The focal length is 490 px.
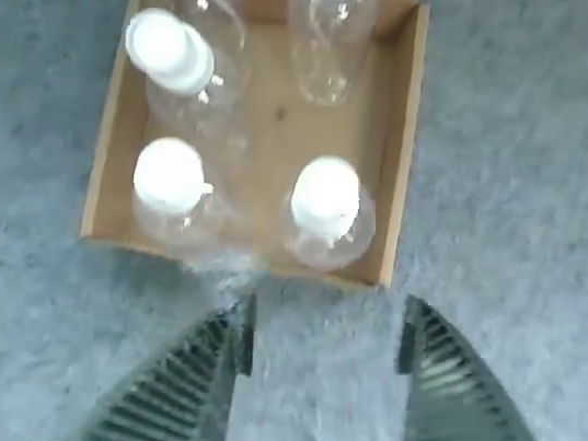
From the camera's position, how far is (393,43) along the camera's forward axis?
0.963 ft

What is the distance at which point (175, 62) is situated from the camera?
147 millimetres

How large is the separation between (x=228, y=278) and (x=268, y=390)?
0.213 ft

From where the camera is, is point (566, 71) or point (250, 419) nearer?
point (250, 419)

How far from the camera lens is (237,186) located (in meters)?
0.286

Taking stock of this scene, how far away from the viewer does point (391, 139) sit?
0.896 feet

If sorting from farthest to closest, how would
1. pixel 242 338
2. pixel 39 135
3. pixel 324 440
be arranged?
1. pixel 39 135
2. pixel 324 440
3. pixel 242 338

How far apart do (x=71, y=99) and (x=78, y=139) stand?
0.084 ft

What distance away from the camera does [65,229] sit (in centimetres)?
28.5

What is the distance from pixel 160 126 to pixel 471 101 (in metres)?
0.184

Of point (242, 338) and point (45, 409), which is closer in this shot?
point (242, 338)

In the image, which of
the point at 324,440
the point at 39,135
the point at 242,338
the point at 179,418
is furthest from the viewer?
the point at 39,135

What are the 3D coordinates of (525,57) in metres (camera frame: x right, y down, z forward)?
(0.138, -0.098, 0.295)

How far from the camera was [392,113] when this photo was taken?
10.98 inches

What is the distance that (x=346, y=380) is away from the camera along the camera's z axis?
27.1 cm

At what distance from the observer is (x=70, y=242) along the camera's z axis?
0.931ft

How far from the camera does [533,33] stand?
29.7 cm

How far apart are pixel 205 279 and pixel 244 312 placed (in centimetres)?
16.7

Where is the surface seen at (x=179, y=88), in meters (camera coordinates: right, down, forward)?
(-0.039, -0.045, 0.168)

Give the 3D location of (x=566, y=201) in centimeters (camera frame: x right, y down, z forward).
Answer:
(15.6, -1.1, 28.2)

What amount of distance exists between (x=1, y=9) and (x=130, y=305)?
200mm

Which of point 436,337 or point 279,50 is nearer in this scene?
point 436,337

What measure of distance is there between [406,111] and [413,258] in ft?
0.273
